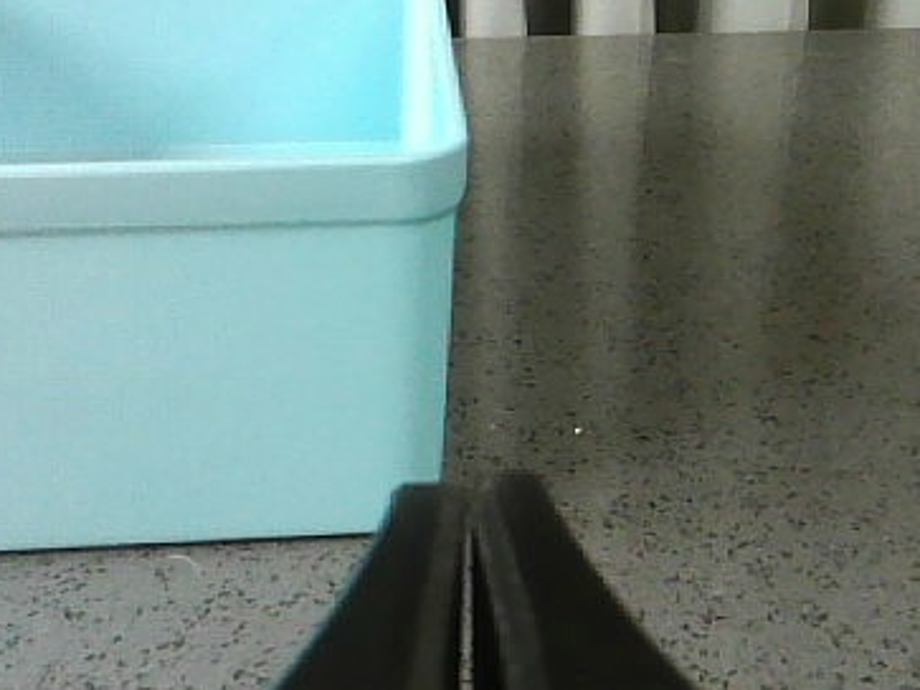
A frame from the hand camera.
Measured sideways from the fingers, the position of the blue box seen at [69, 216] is 8.5 cm to the left.
